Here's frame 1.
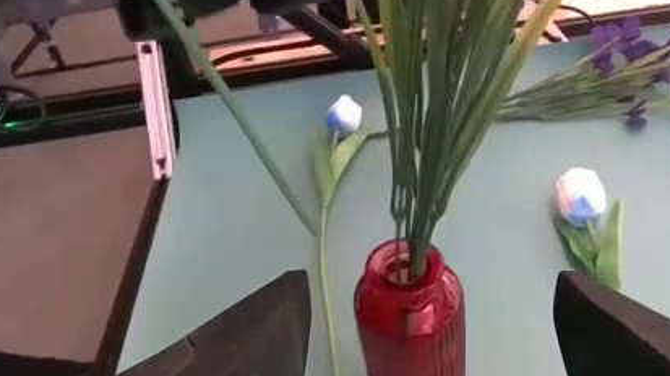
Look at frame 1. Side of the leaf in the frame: right.
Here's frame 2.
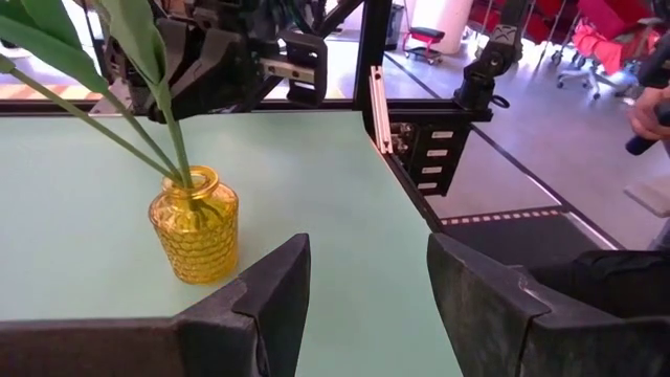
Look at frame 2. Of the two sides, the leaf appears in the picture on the left.
